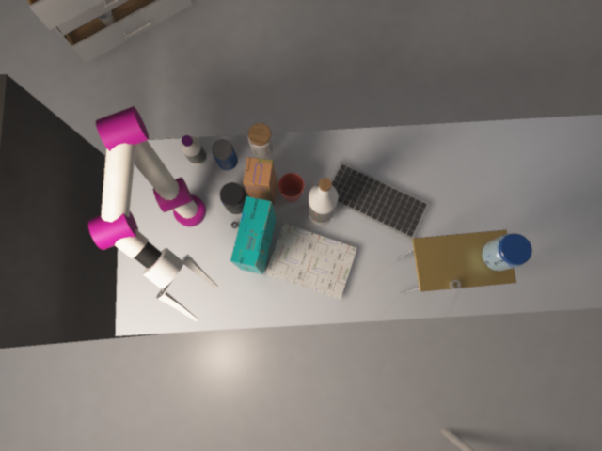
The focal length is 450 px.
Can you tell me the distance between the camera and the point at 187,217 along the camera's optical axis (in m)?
1.323

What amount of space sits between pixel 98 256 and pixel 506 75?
6.644 feet

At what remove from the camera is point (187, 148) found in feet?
4.249

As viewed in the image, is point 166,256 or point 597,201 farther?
point 597,201

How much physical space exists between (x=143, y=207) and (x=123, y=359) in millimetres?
931

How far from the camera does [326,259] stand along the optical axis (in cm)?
131.5

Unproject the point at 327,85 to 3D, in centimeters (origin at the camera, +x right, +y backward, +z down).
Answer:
(13.2, -224.3, -69.5)

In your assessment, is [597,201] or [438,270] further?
[597,201]

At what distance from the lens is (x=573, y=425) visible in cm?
190.7

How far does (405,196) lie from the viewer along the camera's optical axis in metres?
1.356

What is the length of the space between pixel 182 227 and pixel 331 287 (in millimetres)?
478

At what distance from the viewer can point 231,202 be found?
127.0cm

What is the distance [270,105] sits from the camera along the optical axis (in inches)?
87.52

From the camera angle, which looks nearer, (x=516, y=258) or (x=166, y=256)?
(x=516, y=258)

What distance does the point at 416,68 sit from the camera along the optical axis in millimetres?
2256

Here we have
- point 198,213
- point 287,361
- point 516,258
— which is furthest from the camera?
point 287,361

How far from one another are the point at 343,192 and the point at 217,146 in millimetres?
393

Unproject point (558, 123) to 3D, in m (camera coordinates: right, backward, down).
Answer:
(0.803, -1.417, -0.319)

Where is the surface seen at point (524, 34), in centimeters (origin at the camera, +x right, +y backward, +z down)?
(112.6, -228.9, -96.5)

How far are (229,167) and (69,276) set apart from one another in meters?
0.545

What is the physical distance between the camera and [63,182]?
1.268 metres

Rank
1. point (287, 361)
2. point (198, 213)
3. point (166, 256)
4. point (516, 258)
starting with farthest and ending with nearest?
1. point (287, 361)
2. point (198, 213)
3. point (166, 256)
4. point (516, 258)

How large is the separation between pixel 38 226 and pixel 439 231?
1.091 meters
